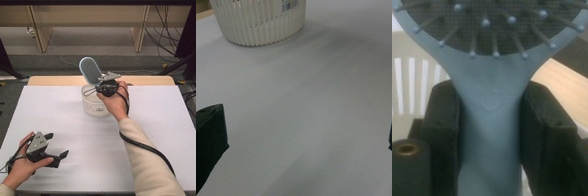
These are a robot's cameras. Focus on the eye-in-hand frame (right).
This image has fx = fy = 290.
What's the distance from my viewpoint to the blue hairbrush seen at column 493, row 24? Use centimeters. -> 8 centimeters
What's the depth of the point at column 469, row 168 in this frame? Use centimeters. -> 9 centimeters
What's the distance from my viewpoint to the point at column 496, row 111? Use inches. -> 4 inches
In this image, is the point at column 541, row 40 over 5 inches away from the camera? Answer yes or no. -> no
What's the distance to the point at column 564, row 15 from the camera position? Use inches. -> 3 inches
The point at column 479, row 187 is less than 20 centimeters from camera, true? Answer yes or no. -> yes
